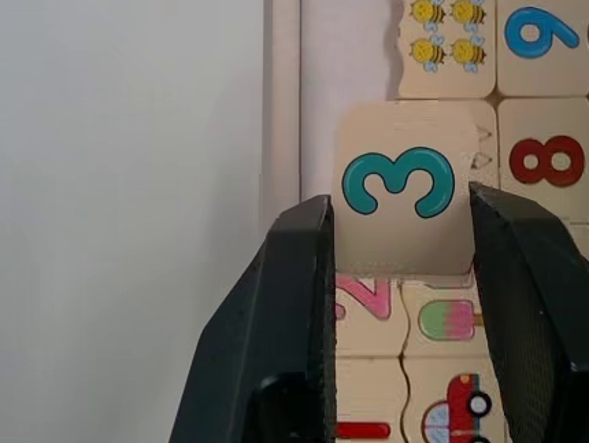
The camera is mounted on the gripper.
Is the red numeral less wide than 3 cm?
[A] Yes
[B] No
[A]
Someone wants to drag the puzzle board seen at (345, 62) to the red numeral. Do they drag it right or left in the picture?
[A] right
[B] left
[A]
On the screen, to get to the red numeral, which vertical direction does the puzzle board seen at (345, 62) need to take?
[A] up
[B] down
[B]
